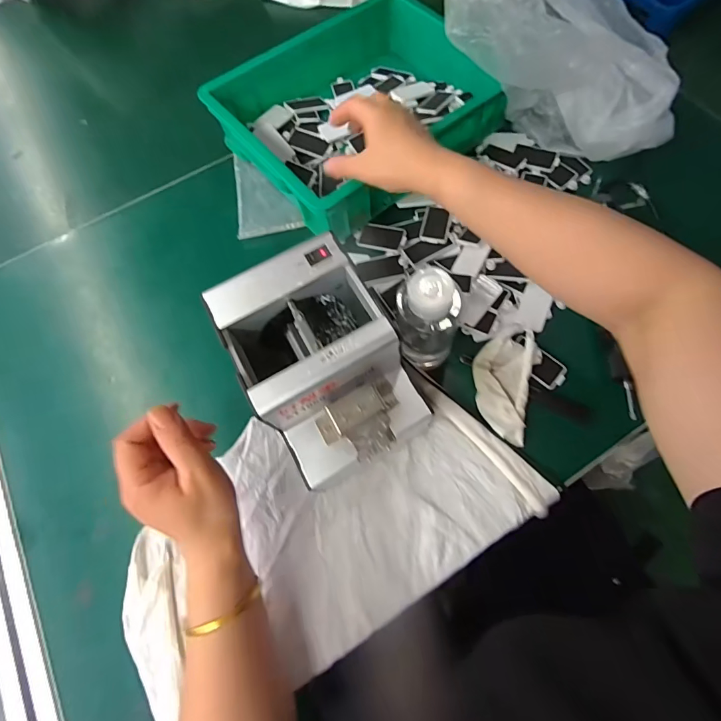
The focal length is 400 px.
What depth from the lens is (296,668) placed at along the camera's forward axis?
0.379 meters

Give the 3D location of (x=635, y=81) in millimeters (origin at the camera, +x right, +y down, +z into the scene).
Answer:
(303, -308, 404)

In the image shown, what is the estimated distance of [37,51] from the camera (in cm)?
76.3

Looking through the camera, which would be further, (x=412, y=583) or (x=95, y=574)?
(x=95, y=574)

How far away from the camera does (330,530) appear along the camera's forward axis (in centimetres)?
41.3

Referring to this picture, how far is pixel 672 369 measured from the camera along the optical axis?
249 millimetres

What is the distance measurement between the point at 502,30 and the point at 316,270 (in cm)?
32.7

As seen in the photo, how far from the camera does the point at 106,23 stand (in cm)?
81.2

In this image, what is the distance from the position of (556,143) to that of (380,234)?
273mm

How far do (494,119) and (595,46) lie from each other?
161 millimetres

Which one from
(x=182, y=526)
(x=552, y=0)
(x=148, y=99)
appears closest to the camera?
(x=182, y=526)

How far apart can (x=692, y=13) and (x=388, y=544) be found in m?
2.102

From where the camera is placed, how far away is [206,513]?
0.317 meters

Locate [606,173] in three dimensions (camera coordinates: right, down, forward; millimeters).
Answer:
(321, -244, 489)

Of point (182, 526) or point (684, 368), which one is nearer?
point (684, 368)

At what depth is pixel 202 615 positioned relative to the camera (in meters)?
0.328

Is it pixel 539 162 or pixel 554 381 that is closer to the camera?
pixel 554 381

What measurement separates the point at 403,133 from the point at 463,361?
240mm

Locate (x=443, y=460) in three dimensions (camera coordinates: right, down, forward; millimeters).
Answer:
(88, 101, 421)

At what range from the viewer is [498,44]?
1.325 feet

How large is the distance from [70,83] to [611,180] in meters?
0.982

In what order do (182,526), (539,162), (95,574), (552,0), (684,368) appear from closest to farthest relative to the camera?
1. (684,368)
2. (182,526)
3. (552,0)
4. (95,574)
5. (539,162)

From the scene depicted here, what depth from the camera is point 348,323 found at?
409 millimetres
